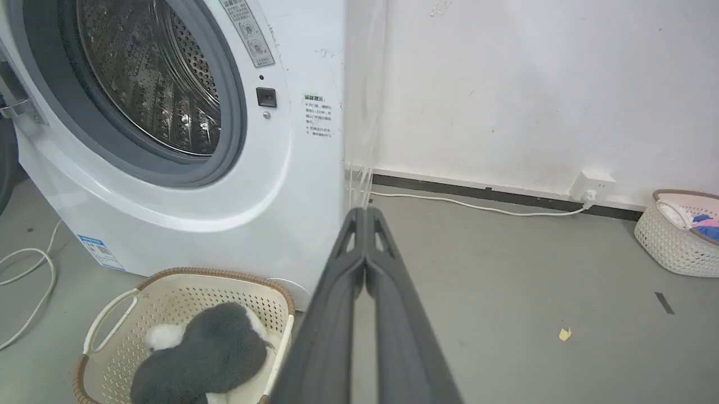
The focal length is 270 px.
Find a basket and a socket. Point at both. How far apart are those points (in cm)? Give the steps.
Basket: pixel (176, 293), depth ≈ 53.0 cm
Socket: pixel (595, 181), depth ≈ 80.8 cm
Gap across the image ≈ 110.9 cm
Depth gap = 80.8 - 53.0 = 27.8 cm
Straight-line distance = √(gap across the image² + depth gap²) = √(110.9² + 27.8²) = 114.3 cm
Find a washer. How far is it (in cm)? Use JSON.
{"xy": [193, 107], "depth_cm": 60.7}
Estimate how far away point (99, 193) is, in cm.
47.9
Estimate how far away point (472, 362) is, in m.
0.548
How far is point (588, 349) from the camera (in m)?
0.571
